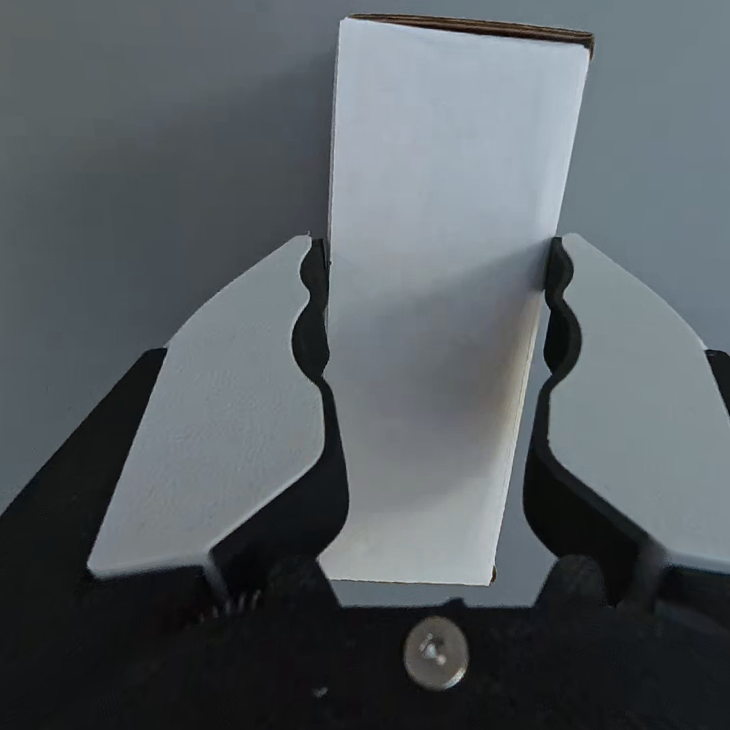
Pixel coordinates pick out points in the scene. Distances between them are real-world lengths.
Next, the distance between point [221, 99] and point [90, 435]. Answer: 16.5 cm.
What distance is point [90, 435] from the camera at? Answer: 8.4 cm.
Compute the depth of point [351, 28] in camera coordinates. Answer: 10.0 cm.
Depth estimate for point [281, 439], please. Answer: 8.0 cm.
